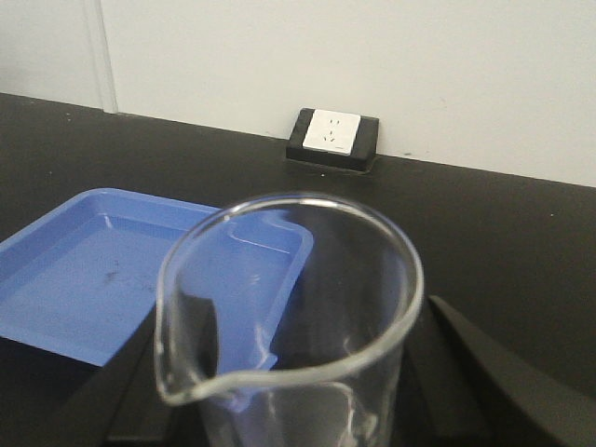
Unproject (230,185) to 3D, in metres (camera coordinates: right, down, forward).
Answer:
(-0.105, -0.035, 0.716)

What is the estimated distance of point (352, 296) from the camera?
0.123m

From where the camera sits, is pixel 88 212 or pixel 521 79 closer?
pixel 88 212

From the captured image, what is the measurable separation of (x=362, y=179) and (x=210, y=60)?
1.243 ft

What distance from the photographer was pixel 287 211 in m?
0.125

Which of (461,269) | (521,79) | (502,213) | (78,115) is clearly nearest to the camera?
(461,269)

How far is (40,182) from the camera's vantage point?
0.702m

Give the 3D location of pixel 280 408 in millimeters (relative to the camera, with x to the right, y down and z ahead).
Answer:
(-3, 35, 81)

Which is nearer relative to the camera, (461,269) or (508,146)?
(461,269)

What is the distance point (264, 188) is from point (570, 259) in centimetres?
42.2

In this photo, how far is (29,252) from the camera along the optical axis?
52.6 centimetres

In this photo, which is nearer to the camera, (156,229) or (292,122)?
(156,229)

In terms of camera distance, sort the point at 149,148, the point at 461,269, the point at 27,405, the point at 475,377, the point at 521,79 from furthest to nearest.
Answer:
1. the point at 149,148
2. the point at 521,79
3. the point at 461,269
4. the point at 27,405
5. the point at 475,377

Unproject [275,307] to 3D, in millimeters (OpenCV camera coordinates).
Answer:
(-18, 78, 358)

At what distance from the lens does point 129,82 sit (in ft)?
3.152

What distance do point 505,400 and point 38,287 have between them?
520 millimetres

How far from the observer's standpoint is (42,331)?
0.437m

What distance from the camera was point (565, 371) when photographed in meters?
0.420

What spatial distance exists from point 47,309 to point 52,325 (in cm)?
2.6

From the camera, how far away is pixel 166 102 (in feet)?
3.131

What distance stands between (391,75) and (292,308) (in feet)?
2.345

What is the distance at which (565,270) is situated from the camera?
1.817 feet
